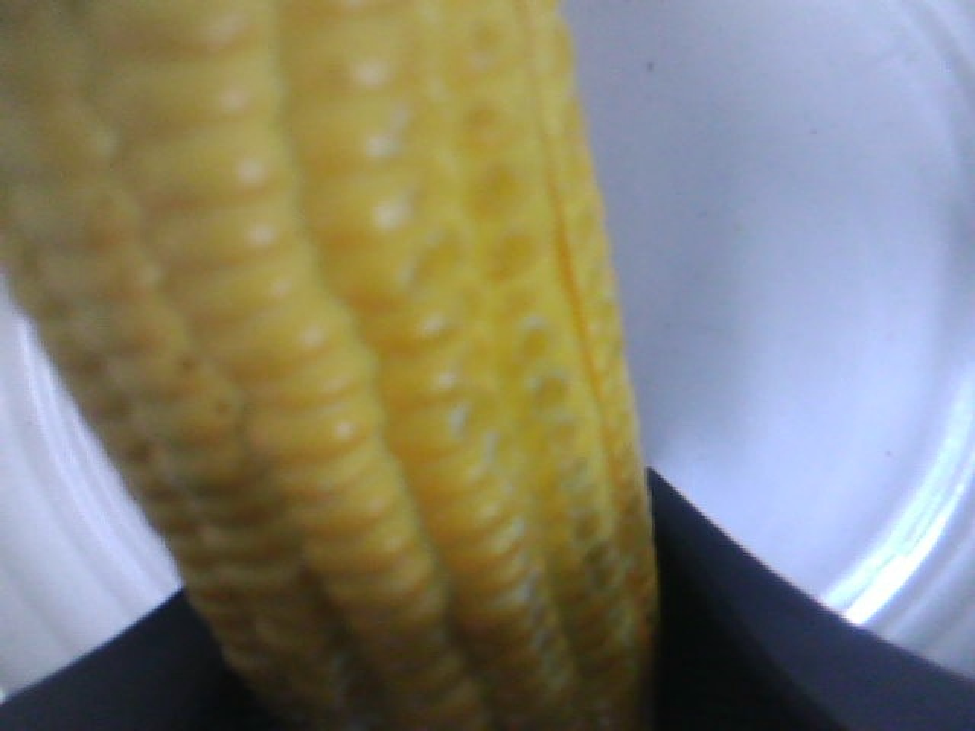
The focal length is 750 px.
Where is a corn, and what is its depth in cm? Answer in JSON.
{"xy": [380, 381], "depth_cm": 5.7}
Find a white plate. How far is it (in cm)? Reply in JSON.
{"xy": [792, 273], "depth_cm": 11.5}
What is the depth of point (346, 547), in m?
0.060
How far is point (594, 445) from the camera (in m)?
0.072
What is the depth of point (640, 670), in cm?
8.2
